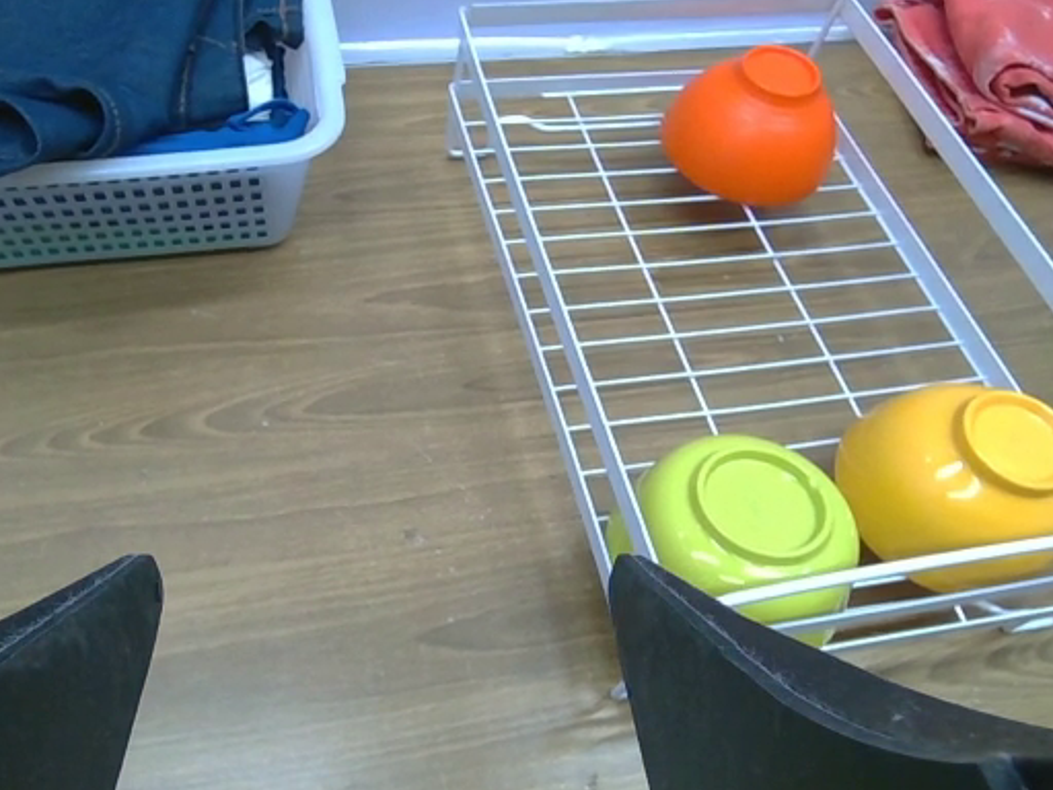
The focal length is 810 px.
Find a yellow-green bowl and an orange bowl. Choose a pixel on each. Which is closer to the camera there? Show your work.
Yellow-green bowl: at (743, 515), depth ≈ 34.0 cm
Orange bowl: at (751, 126), depth ≈ 48.2 cm
Comparison: 34.0 < 48.2
Answer: yellow-green bowl
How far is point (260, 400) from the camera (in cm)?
46.9
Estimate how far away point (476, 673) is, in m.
0.399
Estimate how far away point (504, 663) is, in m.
0.403
